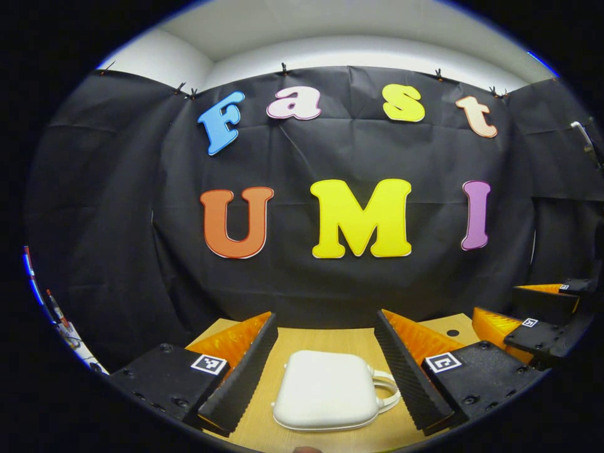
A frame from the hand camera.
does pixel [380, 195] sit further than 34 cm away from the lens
yes
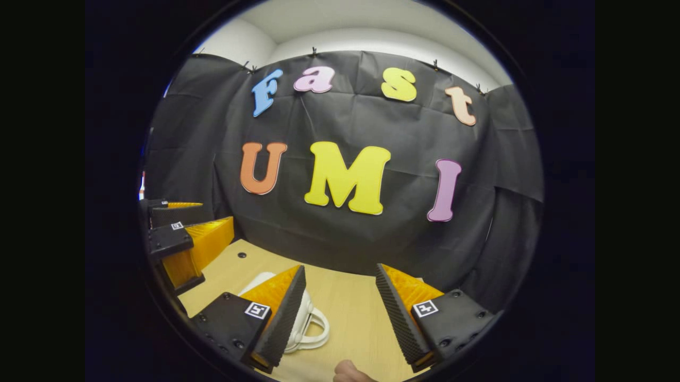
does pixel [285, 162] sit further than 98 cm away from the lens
no
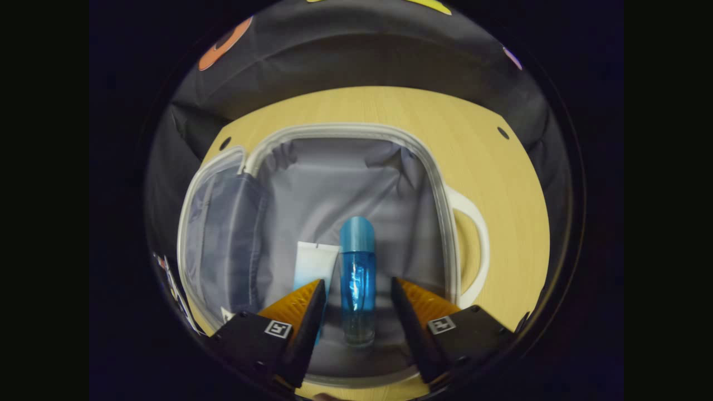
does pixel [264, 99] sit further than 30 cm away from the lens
yes
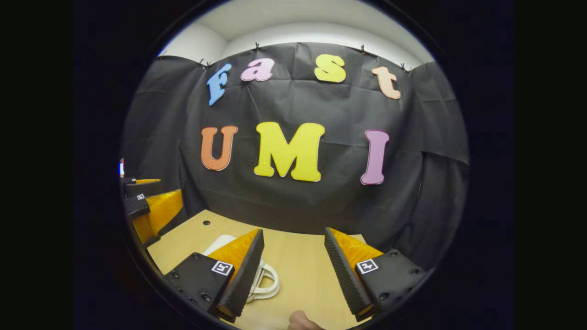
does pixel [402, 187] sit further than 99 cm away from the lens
no
